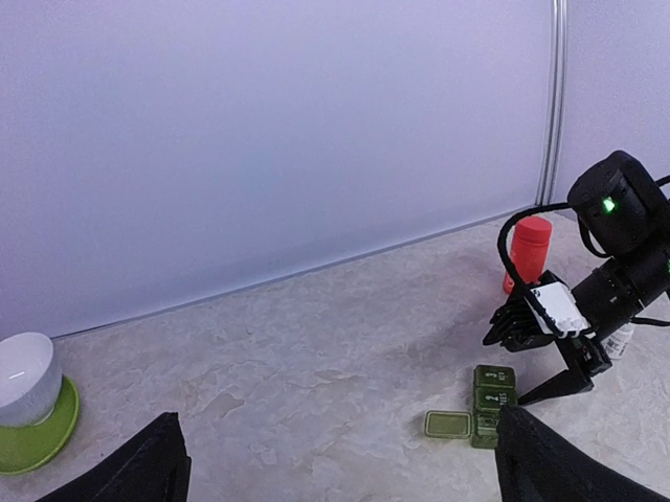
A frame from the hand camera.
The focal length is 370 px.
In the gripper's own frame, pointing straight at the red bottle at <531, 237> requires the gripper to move down.
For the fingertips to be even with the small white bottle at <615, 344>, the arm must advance 192 mm.
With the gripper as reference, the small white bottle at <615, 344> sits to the right.
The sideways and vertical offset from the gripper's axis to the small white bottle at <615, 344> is 326 mm to the right and 159 mm down.
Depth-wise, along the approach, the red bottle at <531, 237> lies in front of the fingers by 334 mm.
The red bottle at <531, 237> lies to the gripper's right.
